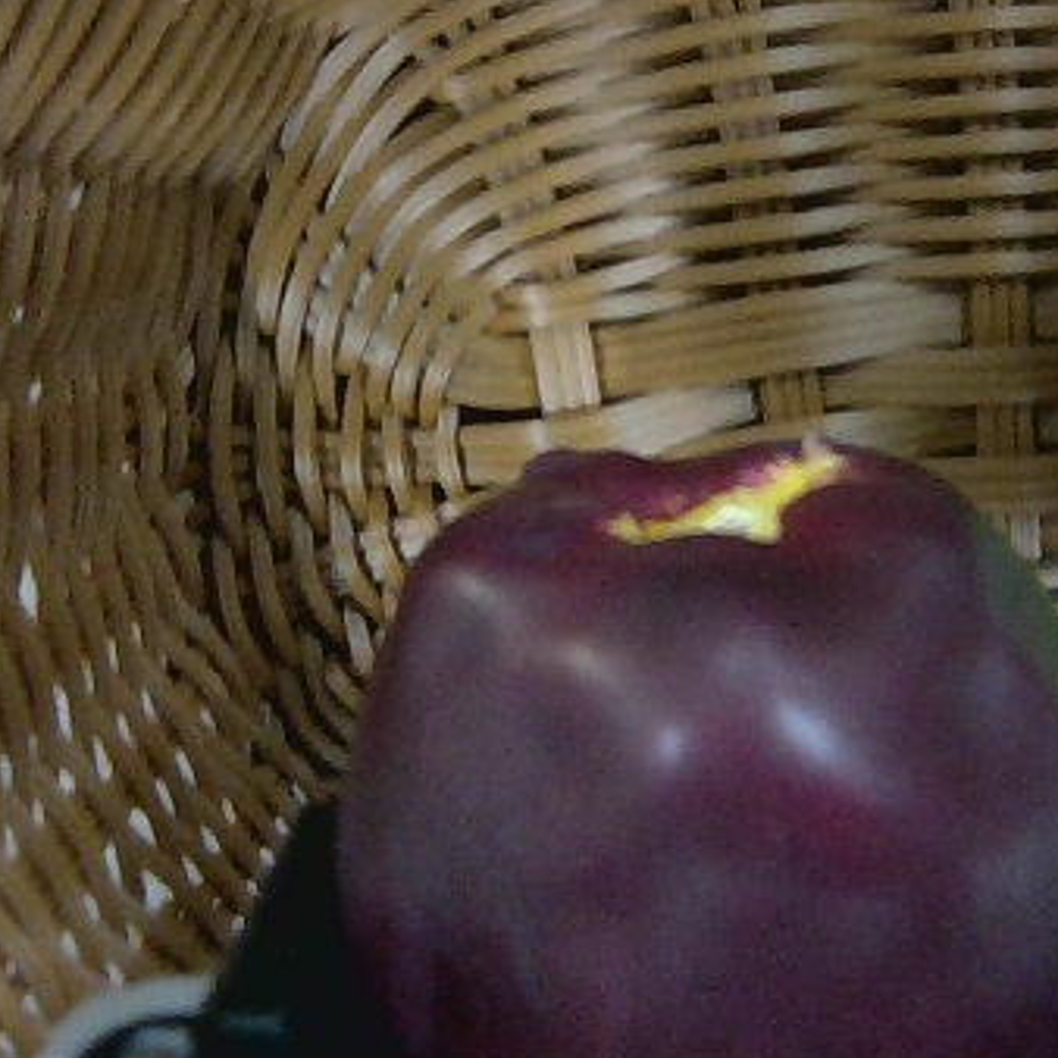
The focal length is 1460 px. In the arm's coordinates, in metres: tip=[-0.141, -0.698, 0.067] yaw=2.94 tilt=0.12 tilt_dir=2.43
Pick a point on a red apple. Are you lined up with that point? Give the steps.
Red apple: pixel (746, 774)
Spot straight below the gripper: (675, 655)
Gap right in the image ≈ -0.006 m, ignoring height (the point only appears right of the landing spot because of the viewpoint)
Gap up in the image ≈ 0.027 m, ignoring height (the point only appears below the landing spot because of the viewpoint)
Image right, in the arm's axes = (cos(yaw), sin(yaw)) = (cos(2.94), sin(2.94)) = (-0.980, 0.200)
Image up, in the arm's axes = (-sin(yaw), cos(yaw)) = (-0.200, -0.980)
Move = gap right * image right + gap up * image up = -0.006 * (-0.980, 0.200) + 0.027 * (-0.200, -0.980) = (0.000, -0.028) m
New position = tip + move = (-0.141, -0.698) + (0.000, -0.028) = (-0.141, -0.726) m
Distance to move = sqrt(0.000^2 + (-0.028)^2) = 0.028 m
Lined up (within 0.02 m)? 0.028 >= 0.02, so no
